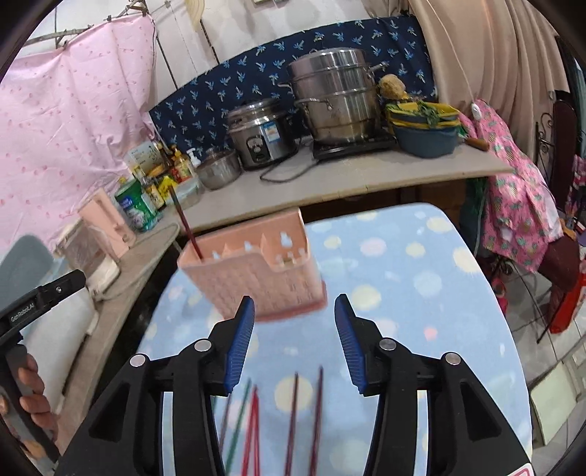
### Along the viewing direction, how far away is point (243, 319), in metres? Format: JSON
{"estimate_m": 0.098}

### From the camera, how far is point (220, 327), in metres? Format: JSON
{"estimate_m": 0.090}

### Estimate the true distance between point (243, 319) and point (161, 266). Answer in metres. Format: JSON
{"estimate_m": 0.689}

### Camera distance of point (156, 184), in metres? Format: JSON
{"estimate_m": 0.902}

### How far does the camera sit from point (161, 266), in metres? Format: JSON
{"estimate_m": 0.649}

